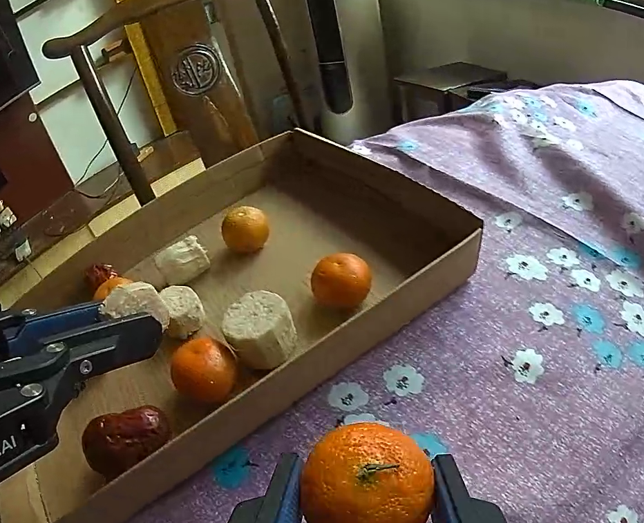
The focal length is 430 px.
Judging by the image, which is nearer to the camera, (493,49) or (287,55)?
(287,55)

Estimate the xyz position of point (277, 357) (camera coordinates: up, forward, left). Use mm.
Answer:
(-48, 211, 23)

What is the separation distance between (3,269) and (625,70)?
2.365m

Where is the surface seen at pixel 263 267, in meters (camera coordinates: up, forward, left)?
(-0.003, 0.279, 0.038)

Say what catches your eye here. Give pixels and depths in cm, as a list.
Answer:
- tangerine [367,486]: 8.8 cm

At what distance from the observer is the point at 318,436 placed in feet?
0.626

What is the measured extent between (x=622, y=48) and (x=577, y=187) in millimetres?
1127

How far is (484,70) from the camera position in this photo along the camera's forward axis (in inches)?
57.67

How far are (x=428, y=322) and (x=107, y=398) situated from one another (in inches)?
7.70

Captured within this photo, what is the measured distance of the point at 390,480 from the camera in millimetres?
88

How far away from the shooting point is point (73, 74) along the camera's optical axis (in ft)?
5.112

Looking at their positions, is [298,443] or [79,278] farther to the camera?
[79,278]

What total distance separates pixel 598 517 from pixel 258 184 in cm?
33.7

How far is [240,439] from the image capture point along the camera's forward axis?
190 millimetres

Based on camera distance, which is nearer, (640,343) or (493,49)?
(640,343)

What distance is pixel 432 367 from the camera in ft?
0.678

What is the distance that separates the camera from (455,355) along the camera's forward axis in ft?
0.689

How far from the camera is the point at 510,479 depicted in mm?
153
